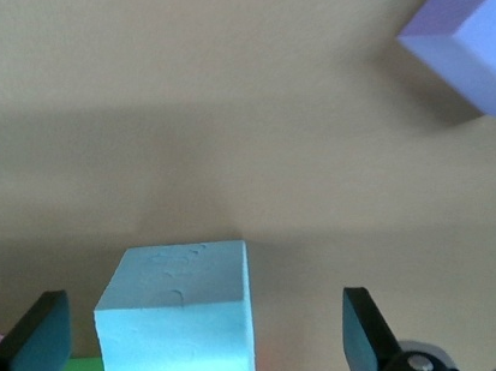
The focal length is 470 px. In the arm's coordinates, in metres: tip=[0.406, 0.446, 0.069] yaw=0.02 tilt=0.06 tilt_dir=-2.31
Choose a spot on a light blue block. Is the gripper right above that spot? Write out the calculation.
Light blue block: pixel (174, 315)
Spot straight below the gripper: (220, 222)
Error right in the picture ≈ -0.014 m
Error up in the picture ≈ -0.014 m
Picture right, in the arm's axes = (cos(yaw), sin(yaw)) = (cos(0.02), sin(0.02)) = (1.000, 0.020)
Picture up, in the arm's axes = (-sin(yaw), cos(yaw)) = (-0.020, 1.000)
Move = error right × picture right + error up × picture up = -0.014 × (1.000, 0.020) + (-0.014) × (-0.020, 1.000) = (-0.014, -0.014) m
Target = tip + move = (0.406, 0.446) + (-0.014, -0.014) = (0.392, 0.432) m
Length of the move = √((-0.014)² + (-0.014)²) = 0.01980 m
Lined up (within 0.02 m)? 0.01980 < 0.02, so yes
